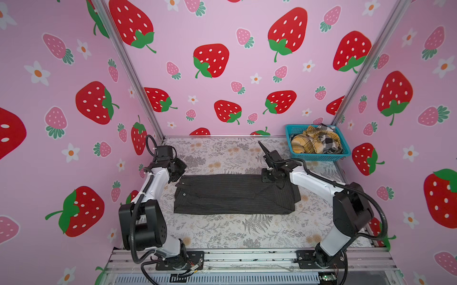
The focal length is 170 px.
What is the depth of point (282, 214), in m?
0.880
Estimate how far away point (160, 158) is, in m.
0.697
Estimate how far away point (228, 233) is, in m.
0.832
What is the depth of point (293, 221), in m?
0.862
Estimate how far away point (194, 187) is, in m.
0.966
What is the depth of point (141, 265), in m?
0.656
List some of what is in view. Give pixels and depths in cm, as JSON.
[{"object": "yellow plaid shirt", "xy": [310, 141], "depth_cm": 107.3}, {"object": "teal plastic basket", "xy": [307, 142], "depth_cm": 106.0}]
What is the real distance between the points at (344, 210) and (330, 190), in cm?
6.4
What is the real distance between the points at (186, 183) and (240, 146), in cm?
43.0
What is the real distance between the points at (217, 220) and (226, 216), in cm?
5.0
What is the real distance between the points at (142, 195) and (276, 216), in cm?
65.0
